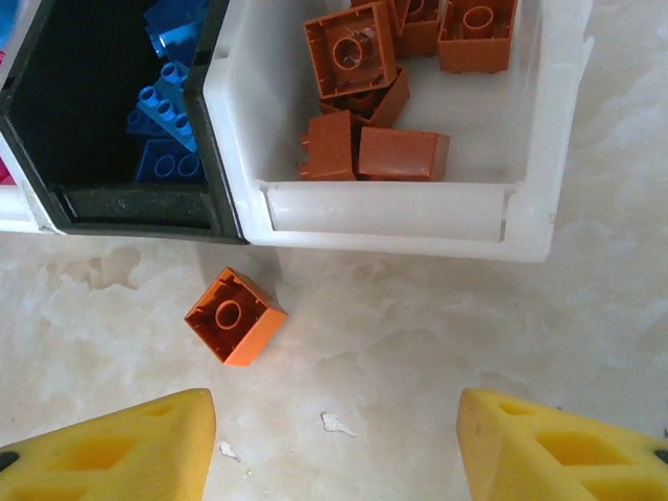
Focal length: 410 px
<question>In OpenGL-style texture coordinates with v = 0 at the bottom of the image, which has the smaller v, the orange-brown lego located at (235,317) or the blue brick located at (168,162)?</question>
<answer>the orange-brown lego</answer>
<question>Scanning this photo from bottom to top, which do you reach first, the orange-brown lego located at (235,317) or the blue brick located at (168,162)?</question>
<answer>the orange-brown lego</answer>
